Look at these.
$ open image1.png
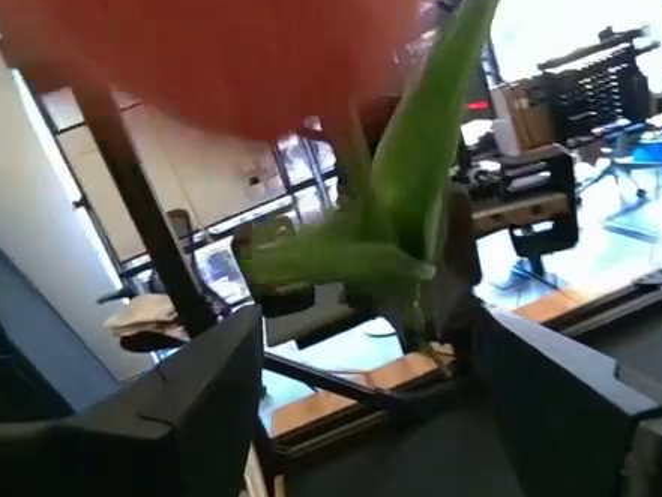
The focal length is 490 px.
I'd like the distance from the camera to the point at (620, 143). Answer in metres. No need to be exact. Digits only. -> 3.6
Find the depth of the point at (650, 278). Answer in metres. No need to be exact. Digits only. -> 0.8
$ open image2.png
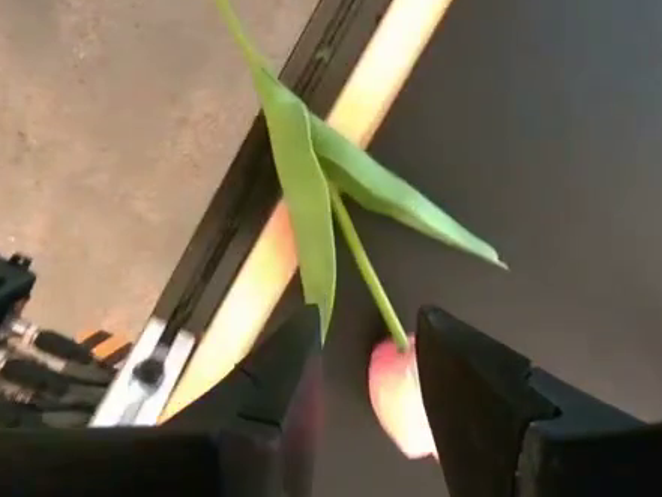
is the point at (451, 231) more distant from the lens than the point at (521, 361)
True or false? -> True.
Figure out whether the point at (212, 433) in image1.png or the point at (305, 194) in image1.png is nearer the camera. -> point at (212, 433) in image1.png
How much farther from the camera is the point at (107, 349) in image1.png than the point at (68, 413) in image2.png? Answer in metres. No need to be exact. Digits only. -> 3.2
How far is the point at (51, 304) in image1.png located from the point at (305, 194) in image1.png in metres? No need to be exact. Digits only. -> 1.8
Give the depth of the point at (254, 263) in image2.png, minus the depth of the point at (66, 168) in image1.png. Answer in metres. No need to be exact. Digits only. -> -2.8
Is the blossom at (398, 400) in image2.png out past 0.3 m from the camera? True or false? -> False.
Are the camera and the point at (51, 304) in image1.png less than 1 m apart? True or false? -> False.
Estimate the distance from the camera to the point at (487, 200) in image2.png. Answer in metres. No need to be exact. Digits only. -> 0.2
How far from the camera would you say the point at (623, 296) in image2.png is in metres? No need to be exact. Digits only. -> 0.2
